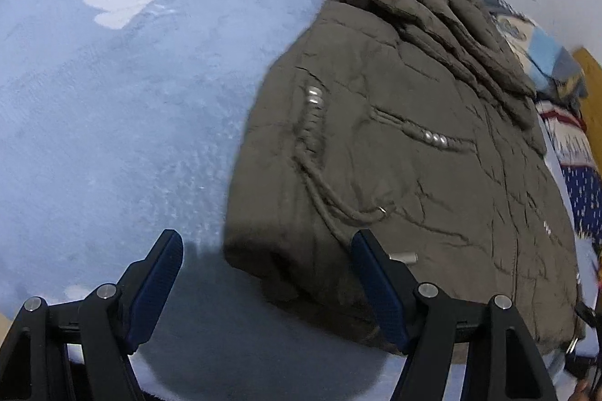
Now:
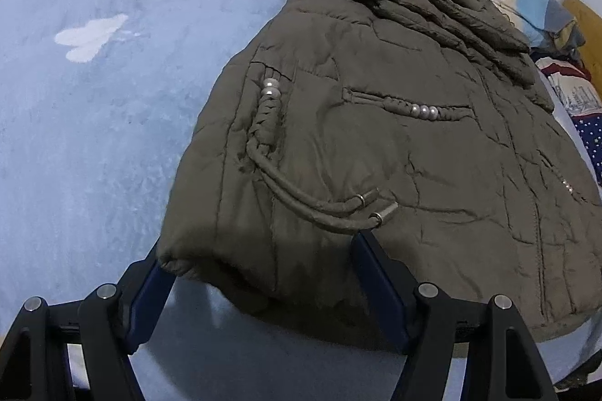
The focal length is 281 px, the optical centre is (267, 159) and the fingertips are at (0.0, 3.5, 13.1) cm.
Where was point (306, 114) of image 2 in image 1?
[342, 127]
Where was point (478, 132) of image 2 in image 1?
[478, 166]
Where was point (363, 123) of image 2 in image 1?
[386, 142]
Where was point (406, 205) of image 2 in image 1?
[413, 222]
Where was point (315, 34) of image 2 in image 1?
[350, 50]
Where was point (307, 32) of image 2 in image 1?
[344, 47]
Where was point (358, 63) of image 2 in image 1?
[385, 84]
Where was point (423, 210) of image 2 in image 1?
[426, 229]
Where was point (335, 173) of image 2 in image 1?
[365, 186]
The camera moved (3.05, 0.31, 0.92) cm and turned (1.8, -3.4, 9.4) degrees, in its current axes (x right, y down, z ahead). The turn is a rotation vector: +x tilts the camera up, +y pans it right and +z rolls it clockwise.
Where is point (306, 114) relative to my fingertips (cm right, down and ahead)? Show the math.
In image 1: (342, 127)
Lens distortion: small
Corrected for the turn = (342, 127) rotated by (-1.8, 3.4, -9.4) degrees = (354, 122)
Shift in x = 354 - 306 = 48 px
Pixels from centre = 354 - 267 = 87 px
Depth = (focal length * move right - pixels from centre * move ahead) / shift = (281 * 3.05 - 87 * 0.92) / 48 = (857.05 - 80.04) / 48 = 777.01 / 48 = 16.2 cm
Right of the camera = (x - centre x) * depth / focal length = (306 - 267) * 16.2 / 281 = 2.2 cm
Down from the camera = (y - centre y) * depth / focal length = (114 - 159) * 16.2 / 281 = -2.6 cm
Offset = (right, down, depth) - fingertips = (2.2, -2.6, 16.2) - (0.0, 3.5, 13.1) = (2.2, -6.1, 3.1) cm
Between the fingers? no
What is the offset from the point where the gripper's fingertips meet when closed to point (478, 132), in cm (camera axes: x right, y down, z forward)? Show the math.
In image 1: (478, 166)
Lens distortion: too large to triangulate
Depth ≈ 19.2 cm
Right of the camera ≈ 18.3 cm
Down from the camera ≈ -2.3 cm
Offset = (right, down, depth) - fingertips = (18.3, -2.3, 19.2) - (0.0, 3.5, 13.1) = (18.3, -5.8, 6.1) cm
Between the fingers? no
